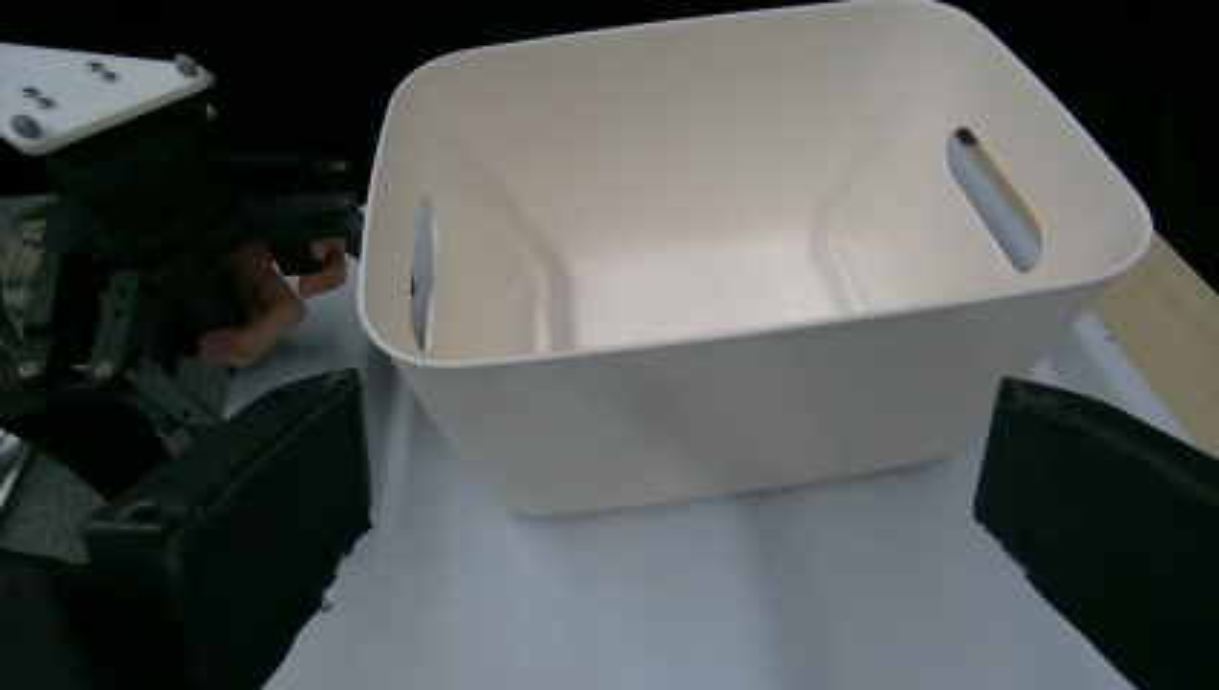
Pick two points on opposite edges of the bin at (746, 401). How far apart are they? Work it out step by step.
Actual span ≈ 26.0 cm
Edges: (358, 303), (1138, 199)
Apparent span = √((1138 - 358)² + (303 - 199)²) = 787 px
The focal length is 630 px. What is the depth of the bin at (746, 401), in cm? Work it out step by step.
Depth = focal length · actual span / apparent span = 630 · 26.0 / 787 = 20.8 cm
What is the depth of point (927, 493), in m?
0.301
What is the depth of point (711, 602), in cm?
28.0
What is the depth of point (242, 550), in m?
0.062
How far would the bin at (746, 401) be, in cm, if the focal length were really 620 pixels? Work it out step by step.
Depth = focal length · actual span / apparent span = 620 · 26.0 / 787 = 20.5 cm
